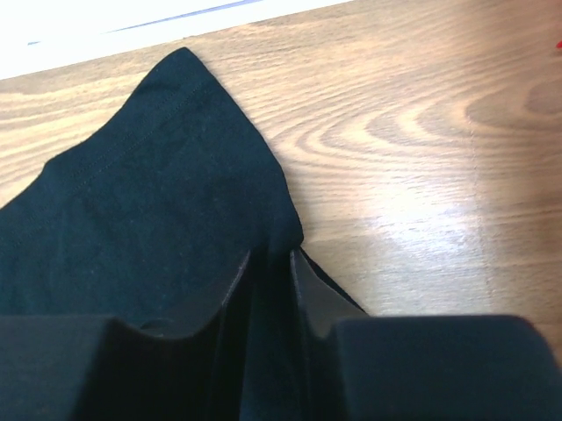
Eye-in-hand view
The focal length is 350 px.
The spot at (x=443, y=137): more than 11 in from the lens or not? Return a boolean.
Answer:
False
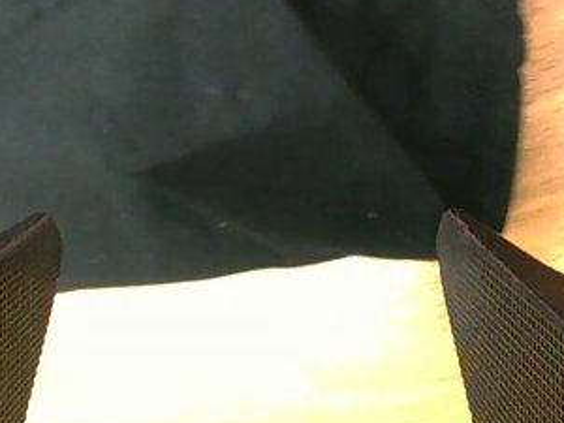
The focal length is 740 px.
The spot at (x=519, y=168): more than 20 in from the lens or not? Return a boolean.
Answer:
False
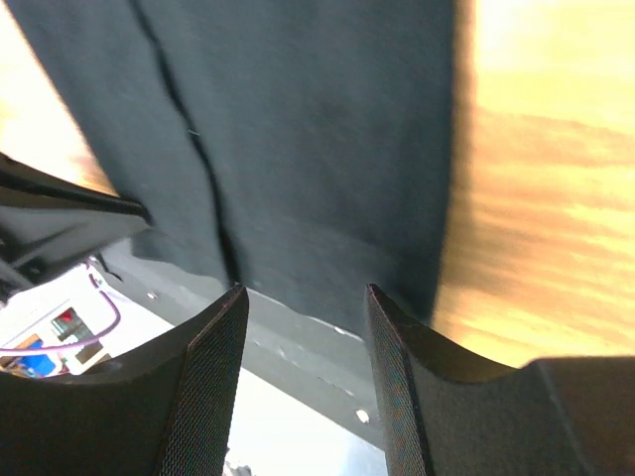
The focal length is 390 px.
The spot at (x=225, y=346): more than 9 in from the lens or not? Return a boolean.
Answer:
False
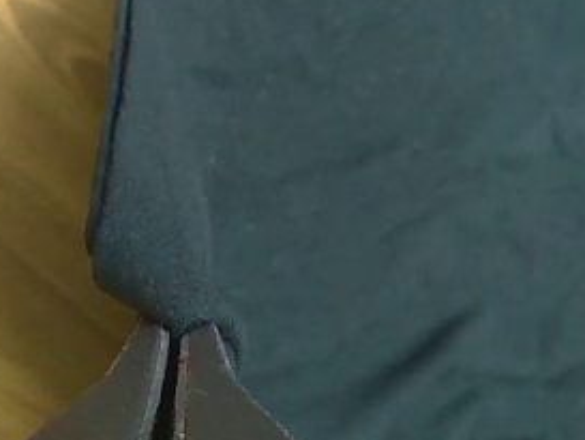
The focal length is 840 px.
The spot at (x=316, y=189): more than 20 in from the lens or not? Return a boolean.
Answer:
False
